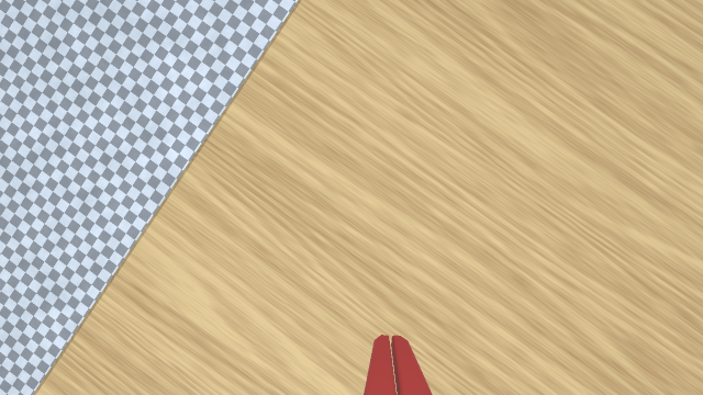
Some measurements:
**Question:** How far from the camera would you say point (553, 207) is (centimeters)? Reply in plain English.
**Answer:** From where the picture was taken, point (553, 207) is about 18.1 cm away.

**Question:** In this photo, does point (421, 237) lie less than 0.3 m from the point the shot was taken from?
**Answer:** Yes.

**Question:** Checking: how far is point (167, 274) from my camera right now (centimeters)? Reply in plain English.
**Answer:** The camera sees point (167, 274) at a depth of 19.7 cm.

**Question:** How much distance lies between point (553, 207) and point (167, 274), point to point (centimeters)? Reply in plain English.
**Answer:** The distance from point (553, 207) to point (167, 274) is 15.6 cm.

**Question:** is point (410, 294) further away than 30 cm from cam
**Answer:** No.

